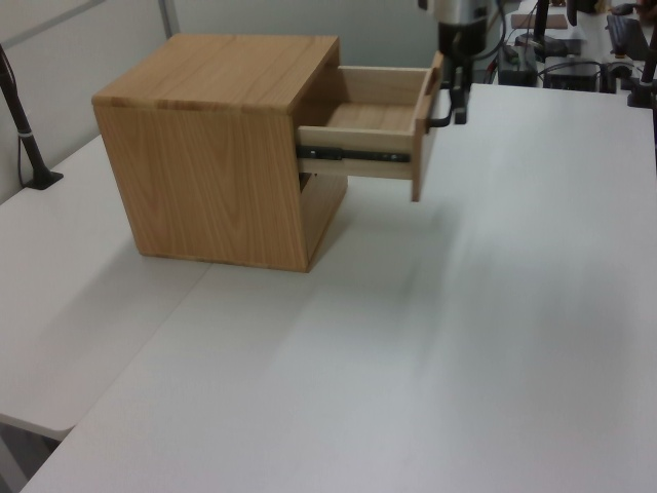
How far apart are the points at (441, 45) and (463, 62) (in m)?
0.043
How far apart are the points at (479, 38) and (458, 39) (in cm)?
3.5
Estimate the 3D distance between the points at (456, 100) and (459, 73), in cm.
5.3
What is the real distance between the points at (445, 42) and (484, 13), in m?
0.074
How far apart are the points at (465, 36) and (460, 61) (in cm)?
3.9
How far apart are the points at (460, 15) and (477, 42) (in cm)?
5.8
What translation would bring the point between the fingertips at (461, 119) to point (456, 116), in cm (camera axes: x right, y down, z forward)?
-1.1, -0.4, -0.9
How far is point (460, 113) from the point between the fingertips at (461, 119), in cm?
2.4
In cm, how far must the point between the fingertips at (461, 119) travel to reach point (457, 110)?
2.9
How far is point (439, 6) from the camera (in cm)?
94.6
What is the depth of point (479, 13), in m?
0.934
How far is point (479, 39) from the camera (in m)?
0.971
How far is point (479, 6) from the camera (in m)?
0.932
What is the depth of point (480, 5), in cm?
93.1
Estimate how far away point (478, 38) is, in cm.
96.9
